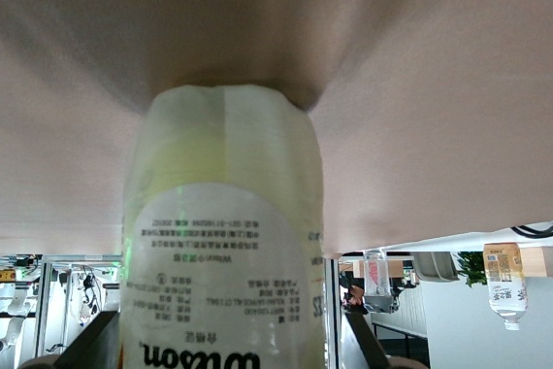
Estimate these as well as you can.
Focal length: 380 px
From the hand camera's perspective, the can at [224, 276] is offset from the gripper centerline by 4.3 centimeters up.
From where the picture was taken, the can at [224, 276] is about 10.6 centimeters away.
